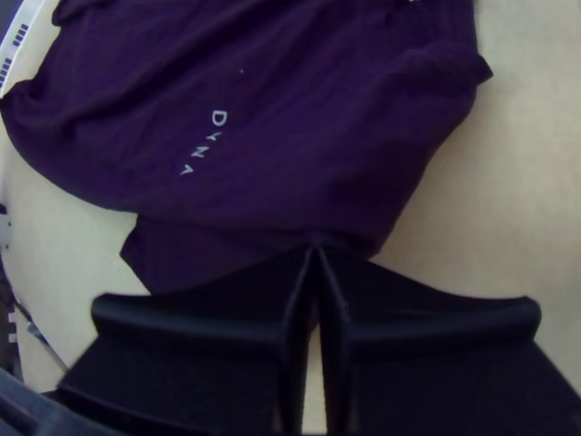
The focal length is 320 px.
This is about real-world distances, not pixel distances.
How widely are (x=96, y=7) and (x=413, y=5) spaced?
38.7 centimetres

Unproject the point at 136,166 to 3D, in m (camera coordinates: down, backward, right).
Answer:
(-0.037, -0.235, -0.125)

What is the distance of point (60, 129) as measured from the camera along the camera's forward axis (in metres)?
0.266

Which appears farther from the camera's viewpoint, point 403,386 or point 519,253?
point 519,253

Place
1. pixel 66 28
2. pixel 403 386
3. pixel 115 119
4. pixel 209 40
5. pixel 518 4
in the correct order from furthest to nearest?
pixel 66 28 > pixel 115 119 > pixel 209 40 > pixel 518 4 > pixel 403 386

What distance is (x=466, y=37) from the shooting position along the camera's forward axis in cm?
15.8

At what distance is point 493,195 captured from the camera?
157mm

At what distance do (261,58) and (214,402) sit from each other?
0.707ft

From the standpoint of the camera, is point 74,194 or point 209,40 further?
point 74,194

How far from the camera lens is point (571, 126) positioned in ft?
0.447

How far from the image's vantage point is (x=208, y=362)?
0.137ft

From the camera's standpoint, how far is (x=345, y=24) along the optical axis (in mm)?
187

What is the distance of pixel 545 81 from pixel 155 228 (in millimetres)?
287

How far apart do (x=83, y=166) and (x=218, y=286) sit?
0.900ft

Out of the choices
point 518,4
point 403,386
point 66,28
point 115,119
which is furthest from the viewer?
point 66,28

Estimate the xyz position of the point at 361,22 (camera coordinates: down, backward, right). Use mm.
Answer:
(-130, -182, 46)

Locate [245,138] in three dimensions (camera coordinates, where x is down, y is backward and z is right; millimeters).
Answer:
(-52, -207, -31)

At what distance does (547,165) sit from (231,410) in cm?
20.0

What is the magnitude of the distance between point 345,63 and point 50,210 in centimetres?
36.8

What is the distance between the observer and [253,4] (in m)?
0.205

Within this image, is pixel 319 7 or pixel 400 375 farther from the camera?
pixel 319 7

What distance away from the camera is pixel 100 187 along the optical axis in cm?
24.6

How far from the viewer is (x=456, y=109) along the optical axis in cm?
15.4
